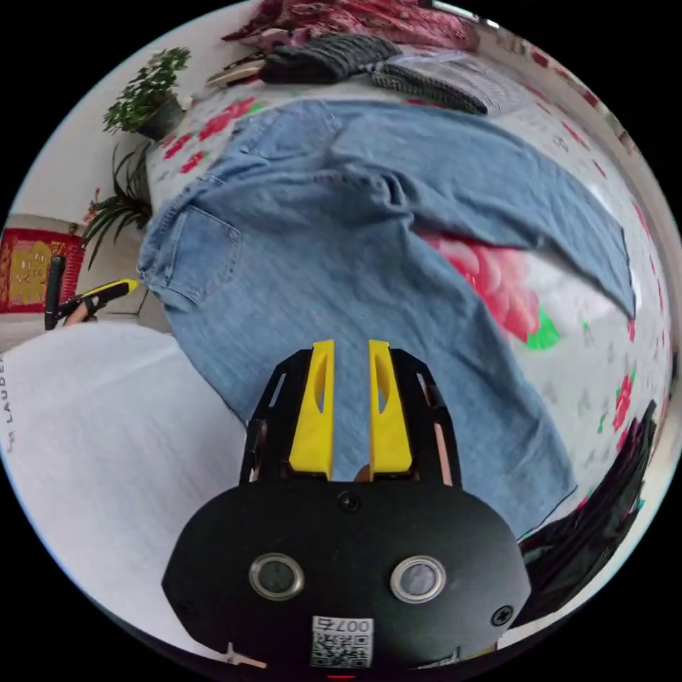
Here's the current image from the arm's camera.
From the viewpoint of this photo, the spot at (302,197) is 6.9 inches away.
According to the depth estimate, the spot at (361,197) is 6.4 inches from the camera.
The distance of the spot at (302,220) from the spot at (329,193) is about 1.6 inches.
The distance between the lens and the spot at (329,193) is 6.7 inches.
